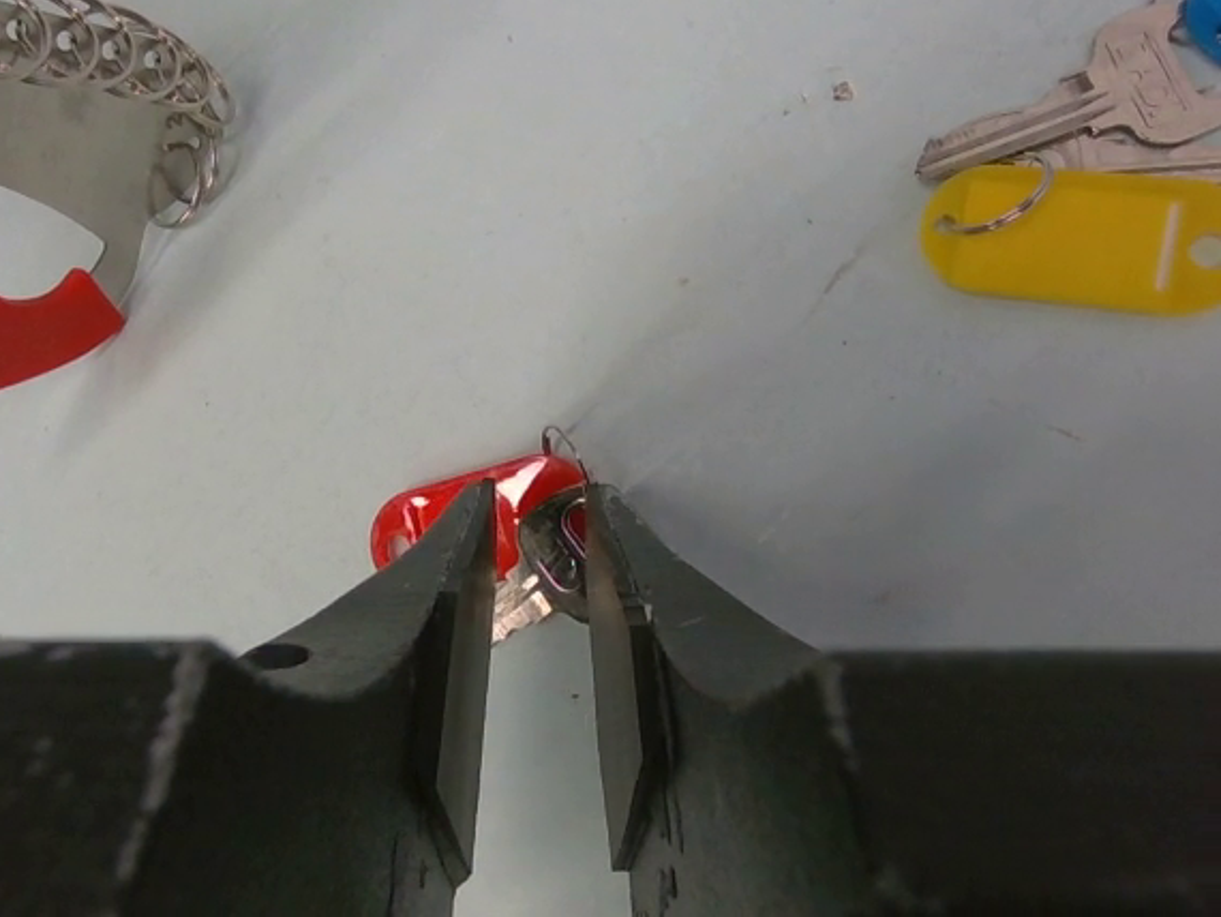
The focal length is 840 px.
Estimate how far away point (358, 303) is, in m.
0.192
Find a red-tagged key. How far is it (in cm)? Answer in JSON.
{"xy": [528, 478], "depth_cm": 16.3}
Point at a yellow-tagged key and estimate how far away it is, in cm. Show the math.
Position in the image: (1108, 241)
Edges: (1067, 303), (1080, 173)
Span in the image = √((1080 - 1067)² + (303 - 173)²) = 131 px
Actual span ≈ 2.1 cm
Distance = focal length × actual span / span in the image = 840 × 2.1 / 131 = 13.5 cm
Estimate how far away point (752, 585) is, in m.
0.150
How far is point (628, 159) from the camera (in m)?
0.174
